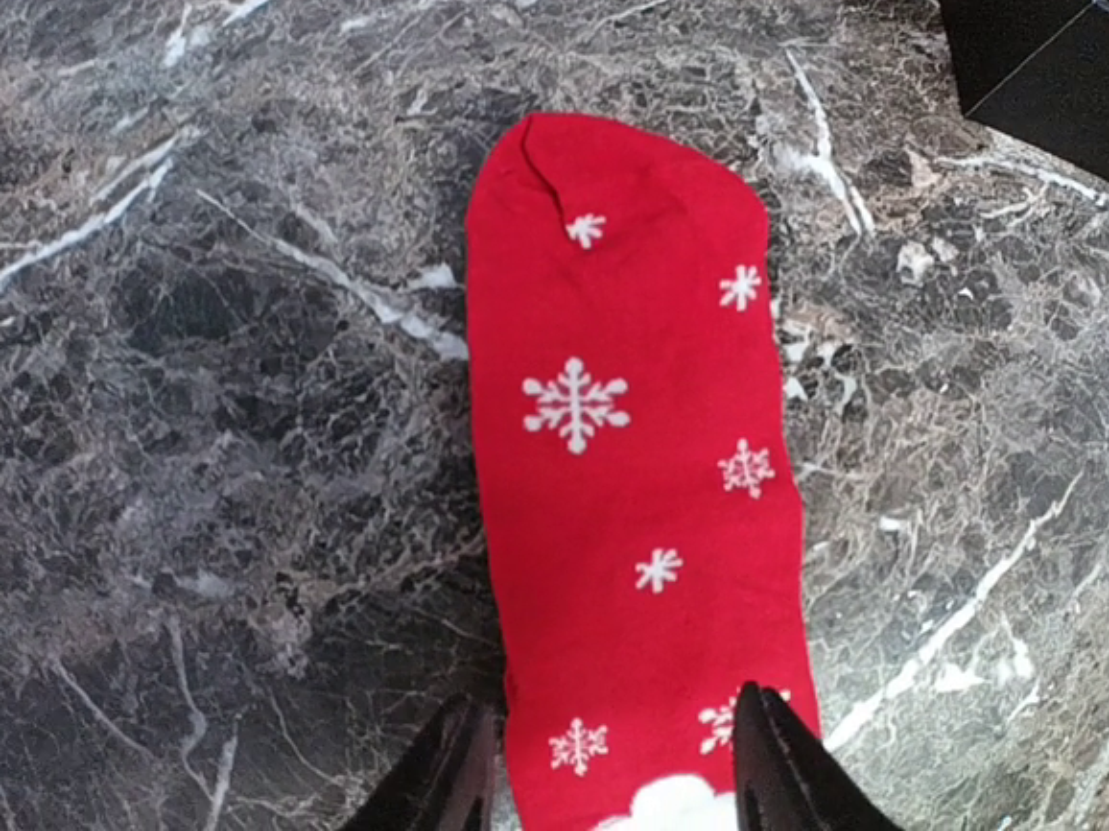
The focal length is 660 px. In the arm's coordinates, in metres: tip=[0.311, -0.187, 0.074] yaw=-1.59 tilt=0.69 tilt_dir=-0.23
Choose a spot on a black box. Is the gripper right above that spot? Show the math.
Black box: pixel (1075, 45)
Where the gripper would land: (570, 658)
Gap right in the picture ≈ 0.158 m
Gap up in the picture ≈ 0.168 m
Picture right, in the arm's axes = (cos(yaw), sin(yaw)) = (cos(-1.59), sin(-1.59)) = (-0.019, -1.000)
Picture up, in the arm's axes = (-sin(yaw), cos(yaw)) = (1.000, -0.019)
Move = gap right × picture right + gap up × picture up = 0.158 × (-0.019, -1.000) + 0.168 × (1.000, -0.019) = (0.165, -0.161) m
New position = tip + move = (0.311, -0.187) + (0.165, -0.161) = (0.476, -0.348) m
Distance to move = √(0.165² + (-0.161)²) = 0.231 m
Lined up (within 0.02 m)? 0.231 ≥ 0.02, so no
